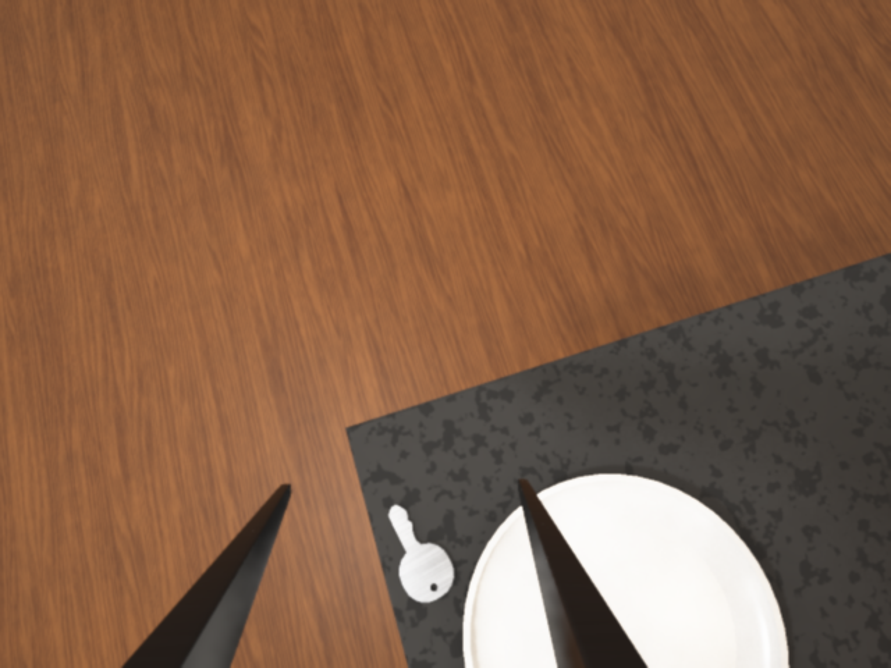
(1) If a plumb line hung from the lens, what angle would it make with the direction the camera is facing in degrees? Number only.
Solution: 15
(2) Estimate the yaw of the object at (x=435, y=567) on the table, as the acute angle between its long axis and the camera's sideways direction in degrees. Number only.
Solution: 61
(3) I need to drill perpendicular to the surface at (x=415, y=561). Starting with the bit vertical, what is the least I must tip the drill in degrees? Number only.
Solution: 0
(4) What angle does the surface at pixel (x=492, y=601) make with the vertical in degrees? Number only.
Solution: 73
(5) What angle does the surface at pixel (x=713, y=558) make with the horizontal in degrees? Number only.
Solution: 15
